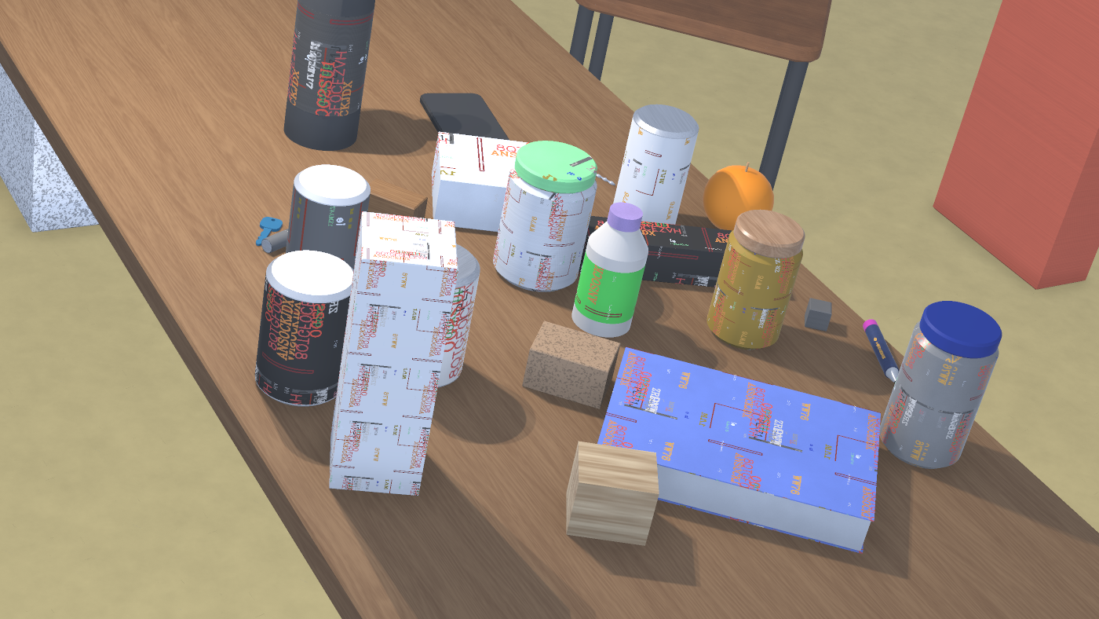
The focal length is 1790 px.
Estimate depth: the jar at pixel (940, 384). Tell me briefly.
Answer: Close to 1.50 m.
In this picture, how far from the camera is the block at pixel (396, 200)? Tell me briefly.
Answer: Looks like 1.72 m.
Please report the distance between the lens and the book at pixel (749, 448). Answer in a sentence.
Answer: The depth is 1.47 m.
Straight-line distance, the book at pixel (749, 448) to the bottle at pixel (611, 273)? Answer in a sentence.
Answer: My estimate is 0.22 m.
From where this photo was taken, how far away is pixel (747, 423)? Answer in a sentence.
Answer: That's 1.50 m.
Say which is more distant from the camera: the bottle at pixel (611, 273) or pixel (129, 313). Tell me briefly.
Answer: Pixel (129, 313), I'd say.
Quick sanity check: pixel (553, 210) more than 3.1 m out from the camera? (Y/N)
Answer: N
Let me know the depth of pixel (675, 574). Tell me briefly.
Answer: About 1.38 m from the camera.
